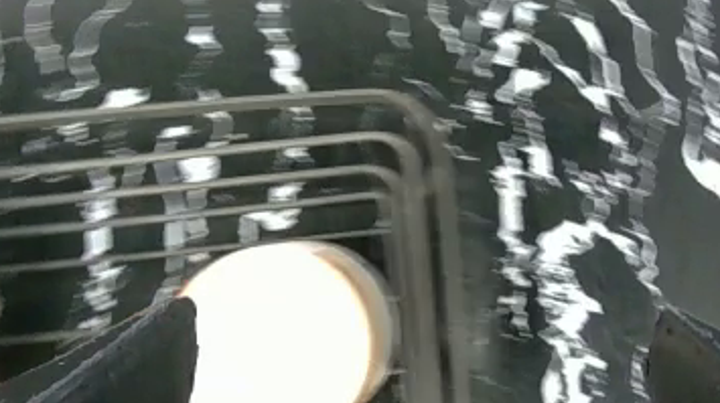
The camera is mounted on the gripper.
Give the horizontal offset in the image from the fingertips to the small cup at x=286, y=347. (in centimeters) left 4.1cm
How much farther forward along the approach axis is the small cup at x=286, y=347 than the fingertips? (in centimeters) 5.1cm
